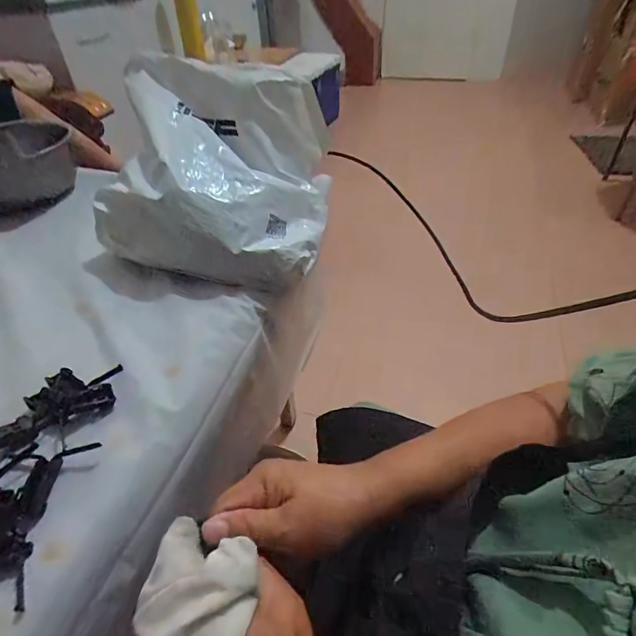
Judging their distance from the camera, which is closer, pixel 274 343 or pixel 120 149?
pixel 274 343

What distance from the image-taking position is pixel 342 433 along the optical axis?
1.683 ft

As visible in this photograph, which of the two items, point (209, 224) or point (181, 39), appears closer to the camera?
point (209, 224)

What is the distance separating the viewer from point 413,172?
0.569 meters

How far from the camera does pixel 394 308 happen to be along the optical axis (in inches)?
38.62

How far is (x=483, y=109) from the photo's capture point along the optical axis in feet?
1.442

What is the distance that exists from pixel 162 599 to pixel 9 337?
1.440 ft

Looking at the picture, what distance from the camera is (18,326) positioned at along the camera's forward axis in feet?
1.664

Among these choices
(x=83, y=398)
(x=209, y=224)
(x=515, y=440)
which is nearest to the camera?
(x=515, y=440)

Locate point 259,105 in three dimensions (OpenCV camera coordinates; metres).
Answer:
(-0.079, -0.285, 0.550)

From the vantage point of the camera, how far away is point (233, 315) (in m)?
0.470

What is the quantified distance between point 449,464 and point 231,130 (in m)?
0.491

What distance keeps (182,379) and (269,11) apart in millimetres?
2644

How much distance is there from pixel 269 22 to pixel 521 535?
2.897 m

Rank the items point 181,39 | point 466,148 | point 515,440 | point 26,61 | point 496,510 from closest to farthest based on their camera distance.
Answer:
point 496,510 < point 515,440 < point 466,148 < point 26,61 < point 181,39

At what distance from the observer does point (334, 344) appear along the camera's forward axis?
1.082 metres

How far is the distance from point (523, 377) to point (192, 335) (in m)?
0.893

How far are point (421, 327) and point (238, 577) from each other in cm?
86.5

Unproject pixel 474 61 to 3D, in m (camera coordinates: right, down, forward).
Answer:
(0.126, -0.206, 0.330)

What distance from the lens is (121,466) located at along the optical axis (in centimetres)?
34.9

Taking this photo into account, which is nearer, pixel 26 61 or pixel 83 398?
pixel 83 398

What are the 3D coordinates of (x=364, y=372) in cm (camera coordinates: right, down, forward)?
(12.8, 15.0, 114.3)

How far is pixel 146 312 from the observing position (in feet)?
1.564
